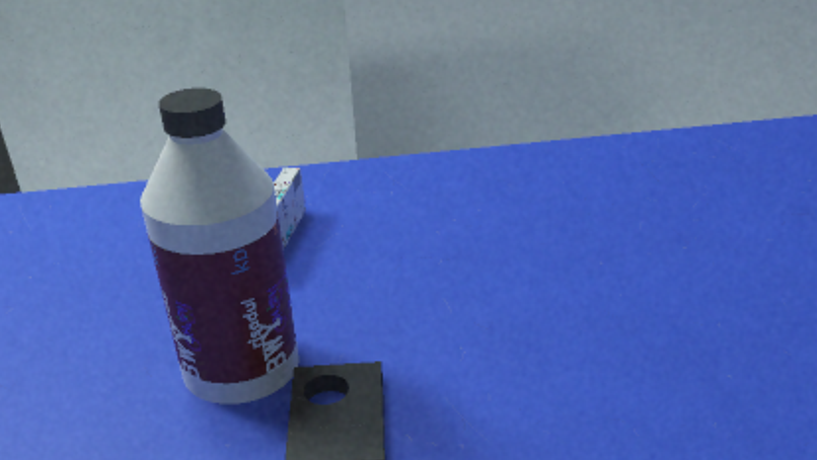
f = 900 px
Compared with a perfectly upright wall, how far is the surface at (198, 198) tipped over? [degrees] ~32 deg.
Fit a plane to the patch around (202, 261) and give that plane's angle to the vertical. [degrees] ~0 deg.
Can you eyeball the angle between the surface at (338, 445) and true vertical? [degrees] ~90 deg.
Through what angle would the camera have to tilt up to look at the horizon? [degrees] ~31 deg.
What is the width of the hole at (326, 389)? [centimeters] ~2.5 centimetres.
